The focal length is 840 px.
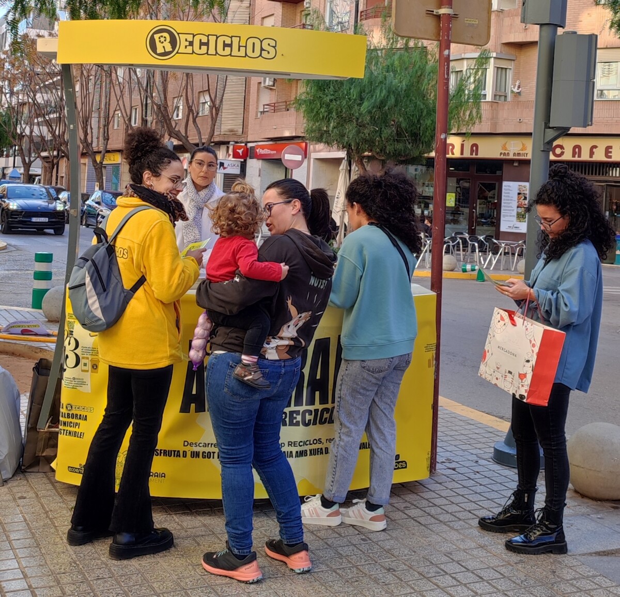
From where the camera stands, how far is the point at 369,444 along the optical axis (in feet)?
15.0

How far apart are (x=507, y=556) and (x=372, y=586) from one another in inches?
31.9

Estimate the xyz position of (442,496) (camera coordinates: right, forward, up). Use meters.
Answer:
(0.79, 4.98, -1.18)

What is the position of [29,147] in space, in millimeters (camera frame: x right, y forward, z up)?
(-20789, 62062, 11209)

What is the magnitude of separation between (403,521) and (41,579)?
1.92 m

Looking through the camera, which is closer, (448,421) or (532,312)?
(532,312)

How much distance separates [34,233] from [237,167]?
7.59m

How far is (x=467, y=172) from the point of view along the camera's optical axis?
31406 mm

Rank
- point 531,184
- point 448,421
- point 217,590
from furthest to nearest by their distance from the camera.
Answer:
1. point 448,421
2. point 531,184
3. point 217,590

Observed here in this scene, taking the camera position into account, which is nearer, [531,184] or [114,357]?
[114,357]

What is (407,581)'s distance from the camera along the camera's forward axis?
148 inches

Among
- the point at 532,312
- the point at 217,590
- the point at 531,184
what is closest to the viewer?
the point at 217,590

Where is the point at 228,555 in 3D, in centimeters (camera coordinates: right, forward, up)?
(-36, 370, -114)

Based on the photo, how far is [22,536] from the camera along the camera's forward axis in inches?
158

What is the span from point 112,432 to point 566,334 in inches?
86.2

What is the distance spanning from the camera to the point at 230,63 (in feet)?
15.2

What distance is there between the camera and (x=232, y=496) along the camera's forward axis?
3.63 m

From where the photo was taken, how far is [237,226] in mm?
3496

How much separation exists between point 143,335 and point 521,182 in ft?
92.5

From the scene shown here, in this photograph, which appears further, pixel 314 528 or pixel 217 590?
pixel 314 528

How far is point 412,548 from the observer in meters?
4.16

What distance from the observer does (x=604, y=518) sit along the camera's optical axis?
4.77 meters

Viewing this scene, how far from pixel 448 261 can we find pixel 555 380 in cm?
1788
